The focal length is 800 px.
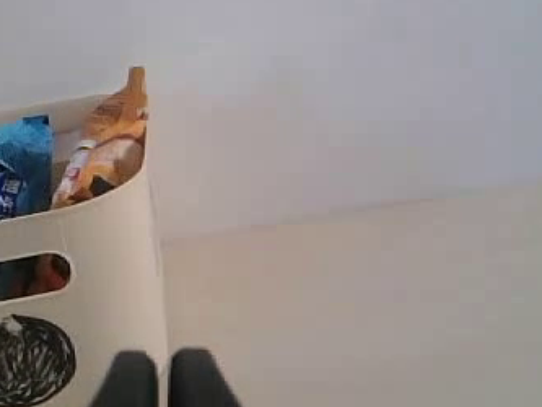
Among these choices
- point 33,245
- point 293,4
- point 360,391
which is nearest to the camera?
point 33,245

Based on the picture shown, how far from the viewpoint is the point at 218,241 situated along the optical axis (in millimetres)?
699

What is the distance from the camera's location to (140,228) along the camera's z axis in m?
0.468

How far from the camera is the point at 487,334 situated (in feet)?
1.736

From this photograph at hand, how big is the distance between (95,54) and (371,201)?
270 mm

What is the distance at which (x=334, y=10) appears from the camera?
0.642 m

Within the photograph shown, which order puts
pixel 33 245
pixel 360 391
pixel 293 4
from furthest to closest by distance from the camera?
pixel 293 4 → pixel 360 391 → pixel 33 245

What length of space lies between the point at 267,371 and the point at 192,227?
0.218 metres

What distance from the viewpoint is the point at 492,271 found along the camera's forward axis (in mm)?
601

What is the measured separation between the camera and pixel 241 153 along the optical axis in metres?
0.682

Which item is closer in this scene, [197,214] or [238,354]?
[238,354]

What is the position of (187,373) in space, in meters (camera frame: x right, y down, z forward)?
(-0.011, 0.023, 0.108)

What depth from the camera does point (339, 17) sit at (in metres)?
0.645

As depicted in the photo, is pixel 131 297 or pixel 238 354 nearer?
pixel 131 297

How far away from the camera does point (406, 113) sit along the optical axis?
685mm

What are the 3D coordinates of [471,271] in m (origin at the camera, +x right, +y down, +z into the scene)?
(0.142, 0.048, 0.604)

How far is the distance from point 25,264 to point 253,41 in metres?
0.259

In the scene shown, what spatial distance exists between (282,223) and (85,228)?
12.05 inches

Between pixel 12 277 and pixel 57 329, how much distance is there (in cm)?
7.6

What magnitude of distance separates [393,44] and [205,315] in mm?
264

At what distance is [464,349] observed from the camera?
517mm

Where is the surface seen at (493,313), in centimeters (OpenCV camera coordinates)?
(14.3, 7.1, 55.0)

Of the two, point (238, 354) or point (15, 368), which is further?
point (238, 354)
